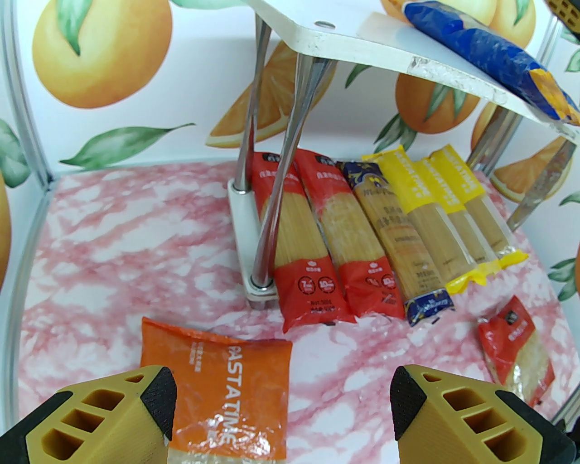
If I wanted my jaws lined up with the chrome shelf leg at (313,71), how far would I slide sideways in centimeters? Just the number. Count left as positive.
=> -2.8
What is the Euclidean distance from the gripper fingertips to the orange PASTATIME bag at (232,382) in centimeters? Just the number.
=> 23.9
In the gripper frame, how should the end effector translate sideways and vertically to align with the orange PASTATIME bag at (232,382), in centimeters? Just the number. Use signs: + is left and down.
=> 4.1, 19.4
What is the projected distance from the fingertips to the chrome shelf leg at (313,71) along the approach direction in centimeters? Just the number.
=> 11.8
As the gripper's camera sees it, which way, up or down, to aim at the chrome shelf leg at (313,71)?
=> up
